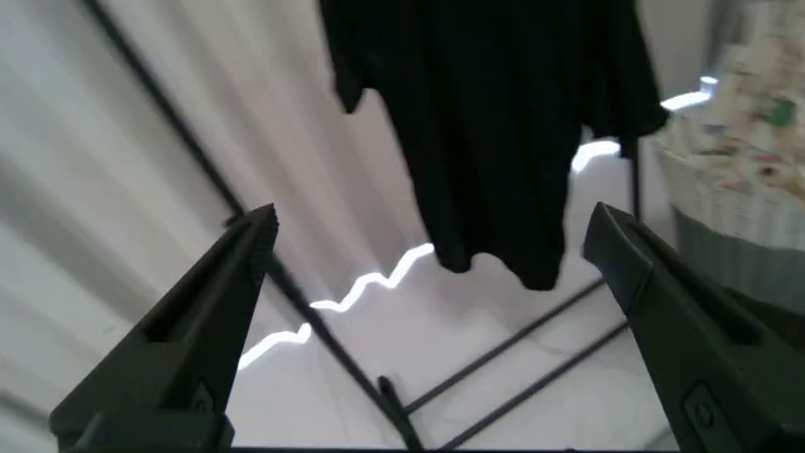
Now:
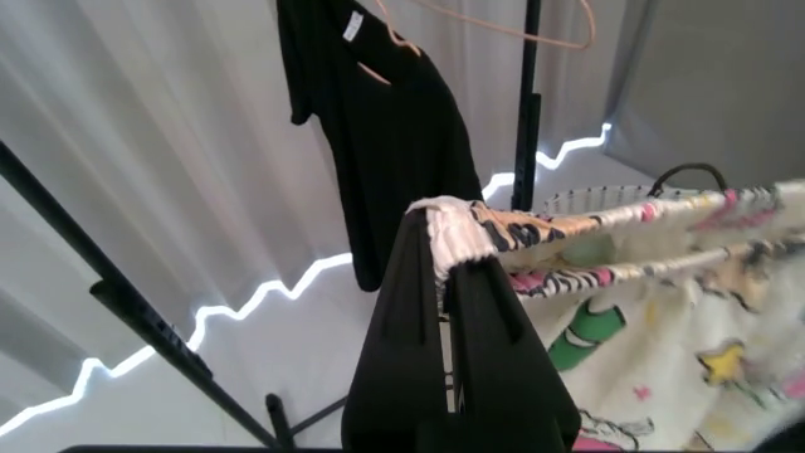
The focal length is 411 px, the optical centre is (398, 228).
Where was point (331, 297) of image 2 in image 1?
[429, 286]
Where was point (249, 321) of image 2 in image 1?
[352, 313]
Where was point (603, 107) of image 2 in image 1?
[701, 56]
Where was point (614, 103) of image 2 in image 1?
[713, 52]
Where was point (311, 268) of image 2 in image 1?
[404, 257]
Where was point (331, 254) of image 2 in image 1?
[421, 242]
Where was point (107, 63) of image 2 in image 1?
[218, 69]
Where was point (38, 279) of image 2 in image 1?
[171, 276]
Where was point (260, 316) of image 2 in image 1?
[362, 309]
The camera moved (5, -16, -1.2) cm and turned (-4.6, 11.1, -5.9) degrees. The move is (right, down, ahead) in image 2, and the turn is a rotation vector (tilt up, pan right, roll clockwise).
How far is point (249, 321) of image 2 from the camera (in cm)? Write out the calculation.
In image 1: (352, 313)
Lens distortion: small
Without the rotation = (352, 313) rotated by (4.6, -11.1, 5.9) degrees = (263, 272)
Parallax in y = 272 - 321 = -49 px
Pixels from centre = 272 - 228 = 44 px
Depth = (focal length * move down - pixels from centre * move ahead) / parallax = (411 * (-16) - 44 * (-1.2)) / (-49) = (-6576 - (-52.8)) / (-49) = -6523.2 / (-49) = 133.1 cm
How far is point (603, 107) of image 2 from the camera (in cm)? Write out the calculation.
In image 1: (701, 56)
Lens distortion: small
Without the rotation = (701, 56) rotated by (4.6, -11.1, 5.9) degrees = (615, 65)
Parallax in y = 65 - 107 = -42 px
Pixels from centre = 65 - 228 = -163 px
Depth = (focal length * move down - pixels from centre * move ahead) / parallax = (411 * (-16) - (-163) * (-1.2)) / (-42) = (-6576 - 195.6) / (-42) = -6771.6 / (-42) = 161.2 cm
